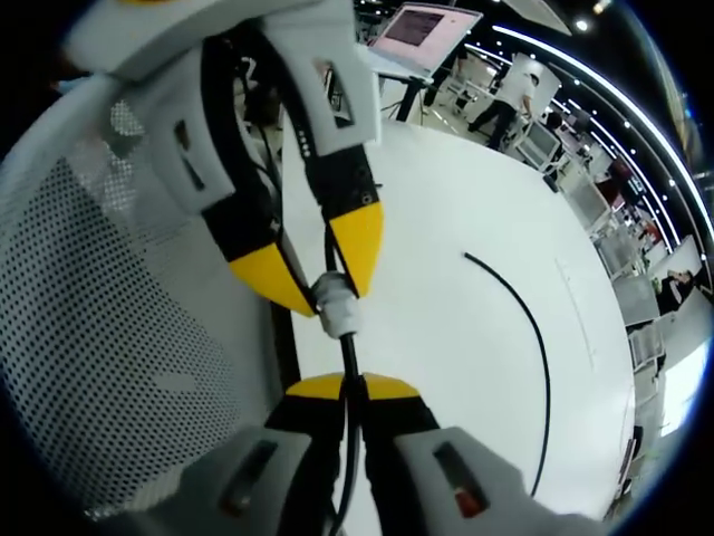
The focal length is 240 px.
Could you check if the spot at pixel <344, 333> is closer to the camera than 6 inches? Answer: Yes.
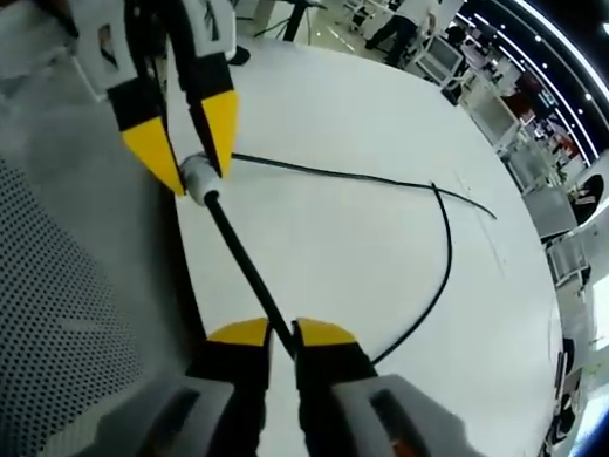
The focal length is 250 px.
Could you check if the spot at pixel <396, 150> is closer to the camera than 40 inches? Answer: Yes.
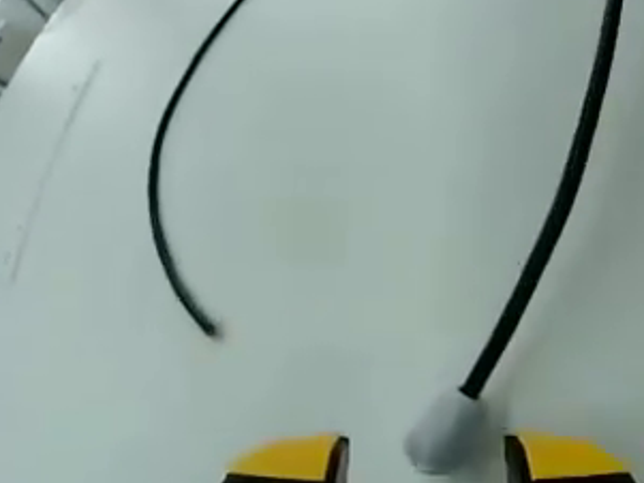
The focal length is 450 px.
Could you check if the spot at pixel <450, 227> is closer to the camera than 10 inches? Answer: Yes.
